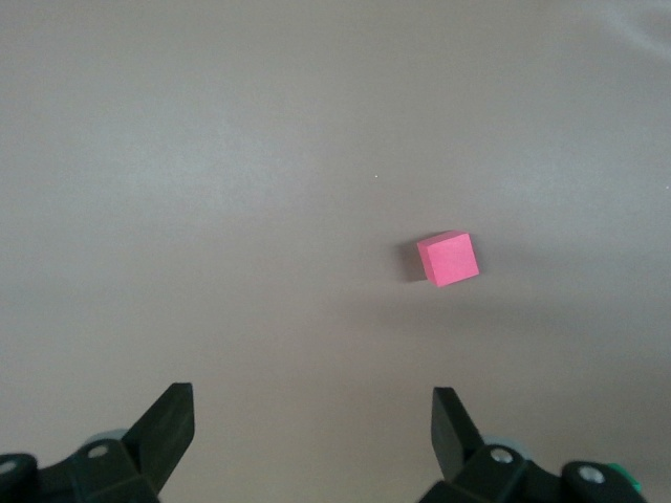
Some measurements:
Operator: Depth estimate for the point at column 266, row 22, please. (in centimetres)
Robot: 56.2 cm
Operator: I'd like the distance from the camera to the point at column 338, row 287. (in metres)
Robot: 0.610 m
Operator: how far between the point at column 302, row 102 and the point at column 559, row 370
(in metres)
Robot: 0.566 m
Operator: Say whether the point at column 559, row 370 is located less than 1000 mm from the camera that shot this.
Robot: yes
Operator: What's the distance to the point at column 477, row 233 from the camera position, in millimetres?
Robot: 604 mm
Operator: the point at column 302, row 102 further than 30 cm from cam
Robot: yes
